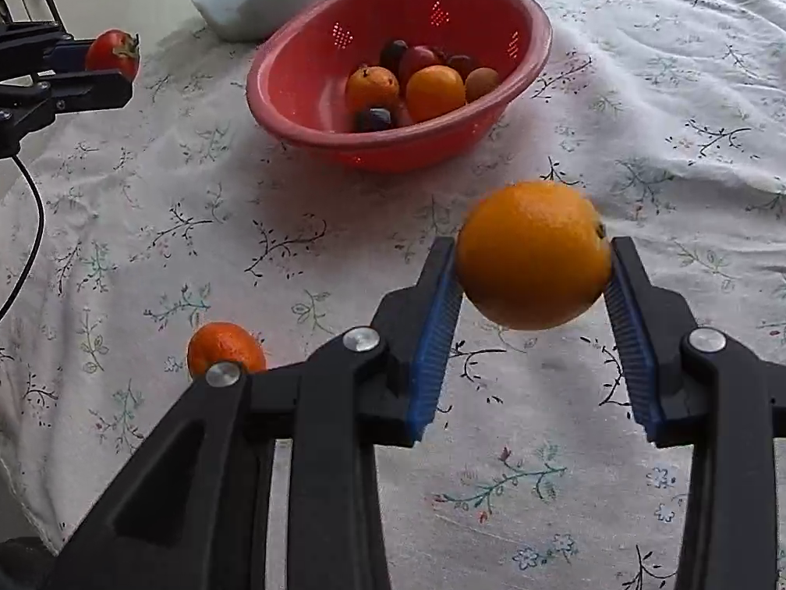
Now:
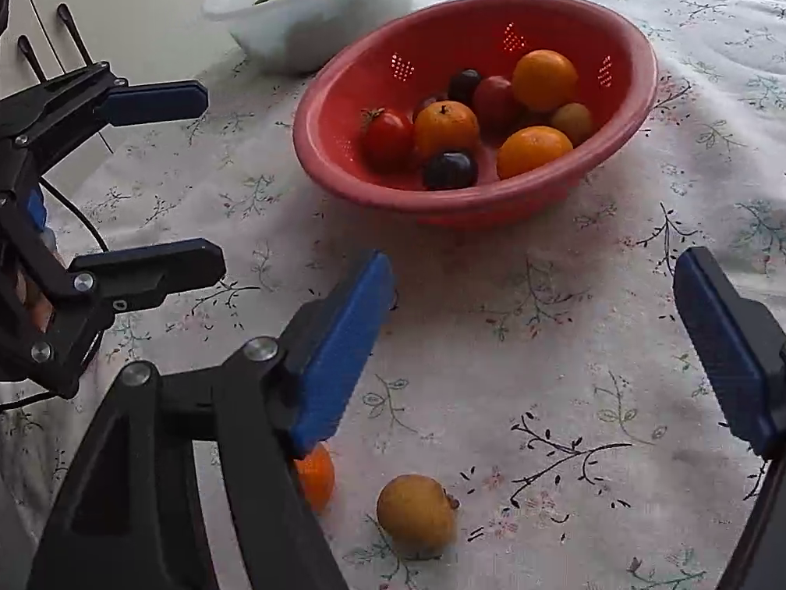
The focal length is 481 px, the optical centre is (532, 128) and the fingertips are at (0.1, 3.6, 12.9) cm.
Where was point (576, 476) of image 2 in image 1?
[458, 373]
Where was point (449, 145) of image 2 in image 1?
[375, 101]
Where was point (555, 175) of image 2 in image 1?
[451, 122]
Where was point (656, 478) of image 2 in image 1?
[526, 381]
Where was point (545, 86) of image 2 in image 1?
[460, 55]
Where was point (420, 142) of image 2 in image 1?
[351, 98]
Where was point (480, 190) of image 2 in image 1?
[391, 132]
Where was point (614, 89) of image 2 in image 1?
[516, 58]
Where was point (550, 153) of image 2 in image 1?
[450, 105]
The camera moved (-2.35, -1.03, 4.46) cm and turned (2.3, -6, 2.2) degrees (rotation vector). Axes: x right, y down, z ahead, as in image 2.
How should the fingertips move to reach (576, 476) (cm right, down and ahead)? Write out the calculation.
Match in image 1: (458, 373)
Lens distortion: too large to triangulate
Depth ≈ 13.6 cm
Right of the camera ≈ 1.6 cm
Down from the camera ≈ 12.2 cm
From the fingertips = (right, down, depth) − fingertips = (1.6, 12.2, 13.6) − (0.1, 3.6, 12.9) = (1.5, 8.6, 0.7) cm
Between the fingers? no
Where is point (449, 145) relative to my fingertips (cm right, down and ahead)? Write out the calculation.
Match in image 1: (375, 101)
Lens distortion: too large to triangulate
Depth ≈ 26.0 cm
Right of the camera = (x − centre x) × depth / focal length = (449 − 532) × 26.0 / 481 = -4.5 cm
Down from the camera = (y − centre y) × depth / focal length = (145 − 128) × 26.0 / 481 = 0.9 cm
From the fingertips = (right, down, depth) − fingertips = (-4.5, 0.9, 26.0) − (0.1, 3.6, 12.9) = (-4.6, -2.7, 13.1) cm
Between the fingers? no
